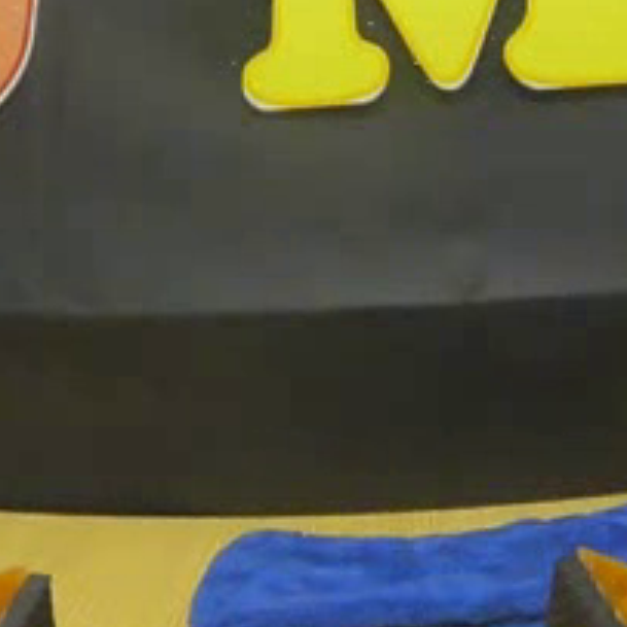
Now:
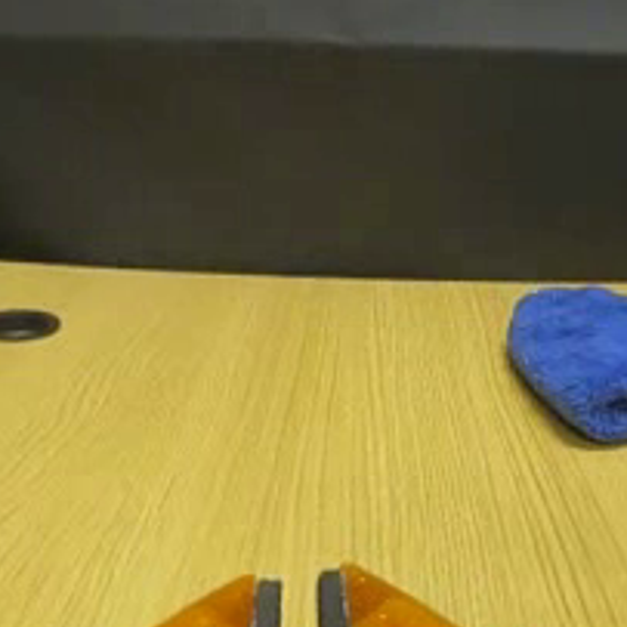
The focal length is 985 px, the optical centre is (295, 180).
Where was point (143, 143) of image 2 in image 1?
out of view
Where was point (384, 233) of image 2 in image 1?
[144, 475]
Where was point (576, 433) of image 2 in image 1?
out of view
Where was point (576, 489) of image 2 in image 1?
out of view
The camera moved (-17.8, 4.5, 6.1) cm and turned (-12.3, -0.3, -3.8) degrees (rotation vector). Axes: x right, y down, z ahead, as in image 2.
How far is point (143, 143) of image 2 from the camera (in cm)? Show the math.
Same point in image 1: out of view, so can't triangulate
Depth by eye: about 66.9 cm
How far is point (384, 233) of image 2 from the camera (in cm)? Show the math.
Same point in image 1: (144, 475)
Lens distortion: too large to triangulate
Depth by eye: about 66.2 cm
